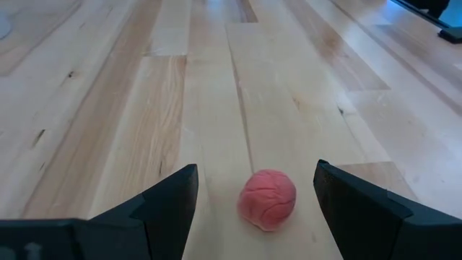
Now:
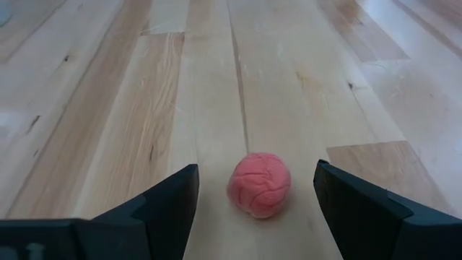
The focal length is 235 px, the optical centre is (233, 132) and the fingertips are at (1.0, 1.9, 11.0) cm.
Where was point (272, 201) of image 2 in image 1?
[281, 214]
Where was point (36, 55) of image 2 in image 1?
[39, 70]
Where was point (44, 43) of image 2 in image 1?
[47, 59]
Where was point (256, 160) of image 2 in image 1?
[266, 177]
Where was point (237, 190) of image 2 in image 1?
[249, 204]
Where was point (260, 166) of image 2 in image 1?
[270, 182]
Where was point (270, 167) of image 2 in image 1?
[279, 183]
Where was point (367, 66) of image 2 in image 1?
[354, 94]
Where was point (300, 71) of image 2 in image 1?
[296, 96]
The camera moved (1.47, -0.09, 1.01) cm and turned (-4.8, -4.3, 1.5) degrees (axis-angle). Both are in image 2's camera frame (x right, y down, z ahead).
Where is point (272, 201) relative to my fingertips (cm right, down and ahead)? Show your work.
Same point in image 1: (281, 214)
Lens distortion: small
Corrected for the turn = (281, 214) rotated by (4.8, 4.3, -1.5) degrees = (300, 192)
Shift in x = 300 - 272 = 28 px
Pixels from centre = 300 - 233 = 67 px
Depth = (focal length * move right - pixels from centre * move ahead) / shift = (235 * 1.47 - 67 * 1.01) / 28 = (345.45 - 67.67) / 28 = 277.78 / 28 = 9.9 cm
Right of the camera = (x - centre x) * depth / focal length = (272 - 233) * 9.9 / 235 = 1.6 cm
Down from the camera = (y - centre y) * depth / focal length = (201 - 132) * 9.9 / 235 = 2.9 cm
From the fingertips = (right, down, depth) - fingertips = (1.6, 2.9, 9.9) - (1.0, 1.9, 11.0) = (0.6, 1.0, -1.1) cm
Would closing now pinch that exact spot? yes
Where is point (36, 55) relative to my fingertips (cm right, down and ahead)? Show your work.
Same point in image 1: (39, 70)
Lens distortion: small
Corrected for the turn = (39, 70) rotated by (4.8, 4.3, -1.5) degrees = (61, 57)
Shift in x = 61 - 36 = 25 px
Pixels from centre = 61 - 233 = -172 px
Depth = (focal length * move right - pixels from centre * move ahead) / shift = (235 * 1.47 - (-172) * 1.01) / 25 = (345.45 - (-173.72)) / 25 = 519.17 / 25 = 20.8 cm
Right of the camera: about -17.7 cm
Down from the camera: about -6.9 cm
From the fingertips = (right, down, depth) - fingertips = (-17.7, -6.9, 20.8) - (1.0, 1.9, 11.0) = (-18.7, -8.8, 9.8) cm
Would closing now pinch that exact spot? no
